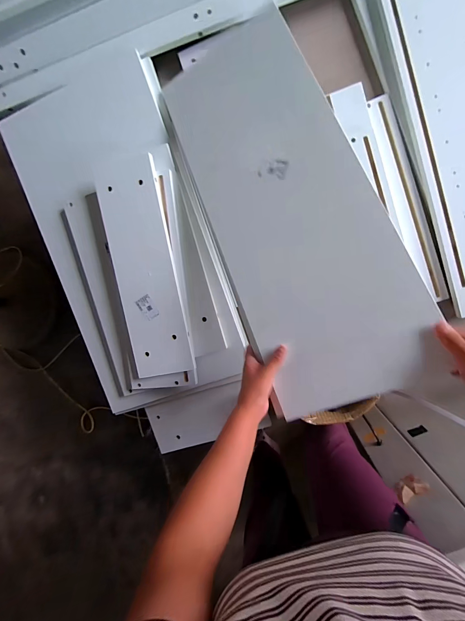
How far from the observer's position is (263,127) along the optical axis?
1.864 ft

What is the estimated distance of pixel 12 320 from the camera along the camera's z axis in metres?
1.337

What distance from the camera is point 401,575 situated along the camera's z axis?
0.239m

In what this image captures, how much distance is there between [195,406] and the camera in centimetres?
78.7

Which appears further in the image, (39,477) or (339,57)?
(39,477)

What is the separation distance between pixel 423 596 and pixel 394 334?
0.322 metres

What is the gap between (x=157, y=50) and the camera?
0.661 meters

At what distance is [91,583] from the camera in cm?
143.2

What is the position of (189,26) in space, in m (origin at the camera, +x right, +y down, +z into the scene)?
(-0.097, -0.643, 0.646)

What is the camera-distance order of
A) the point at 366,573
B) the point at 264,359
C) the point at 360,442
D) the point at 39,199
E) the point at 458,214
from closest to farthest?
the point at 366,573
the point at 264,359
the point at 458,214
the point at 39,199
the point at 360,442

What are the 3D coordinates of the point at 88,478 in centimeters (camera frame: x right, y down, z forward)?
(-69.4, 80.8, 137.3)

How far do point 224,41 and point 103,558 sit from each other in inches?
82.53

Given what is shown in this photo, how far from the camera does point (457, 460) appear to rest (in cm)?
65.5

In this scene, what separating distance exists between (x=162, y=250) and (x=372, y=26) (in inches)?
27.08

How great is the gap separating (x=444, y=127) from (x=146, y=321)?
0.793m

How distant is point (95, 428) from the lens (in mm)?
1309

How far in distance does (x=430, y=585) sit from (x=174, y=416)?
2.100 feet

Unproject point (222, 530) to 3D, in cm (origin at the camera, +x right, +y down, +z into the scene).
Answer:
(-1.3, 30.0, 38.8)

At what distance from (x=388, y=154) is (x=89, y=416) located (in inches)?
57.45

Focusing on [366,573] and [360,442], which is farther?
[360,442]

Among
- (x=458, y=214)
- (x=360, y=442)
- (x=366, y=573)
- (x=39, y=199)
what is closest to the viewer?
(x=366, y=573)

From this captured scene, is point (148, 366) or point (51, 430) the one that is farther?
point (51, 430)

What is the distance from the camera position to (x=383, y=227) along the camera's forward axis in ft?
1.487
